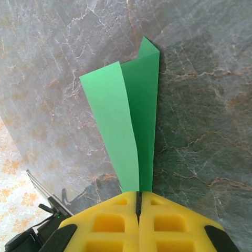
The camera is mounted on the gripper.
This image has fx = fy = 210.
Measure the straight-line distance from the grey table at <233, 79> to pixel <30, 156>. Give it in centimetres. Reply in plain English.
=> The 3D distance between the grey table at <233, 79> and pixel <30, 156> comes to 54.0 cm.
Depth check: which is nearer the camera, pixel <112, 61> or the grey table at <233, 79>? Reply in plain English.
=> Depth-wise, of pixel <112, 61> and the grey table at <233, 79>, the nearer is the grey table at <233, 79>.
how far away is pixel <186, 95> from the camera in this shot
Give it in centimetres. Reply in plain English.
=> Along the camera's viewing axis, pixel <186, 95> is 9.4 cm out.
